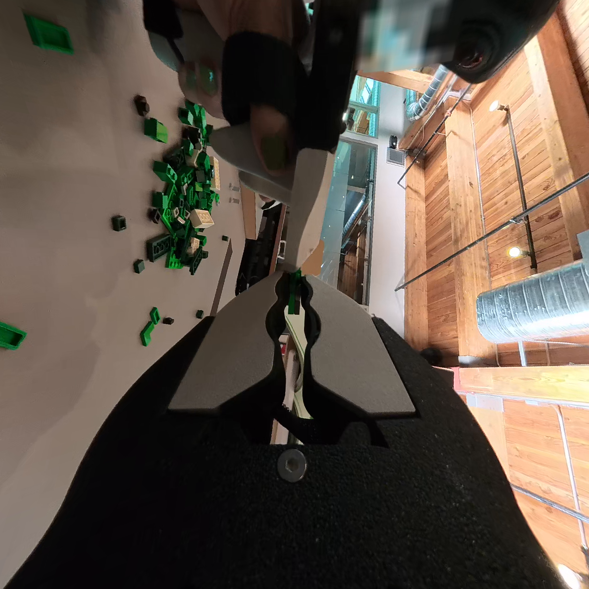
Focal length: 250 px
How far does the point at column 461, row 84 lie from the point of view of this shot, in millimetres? 4022 millimetres.
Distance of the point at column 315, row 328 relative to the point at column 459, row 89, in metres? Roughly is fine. 6.02 metres.
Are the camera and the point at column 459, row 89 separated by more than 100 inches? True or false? True.
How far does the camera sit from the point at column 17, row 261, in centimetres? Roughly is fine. 10 centimetres.
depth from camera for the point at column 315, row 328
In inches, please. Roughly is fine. 4 inches.
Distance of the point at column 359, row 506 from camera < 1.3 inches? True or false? False.
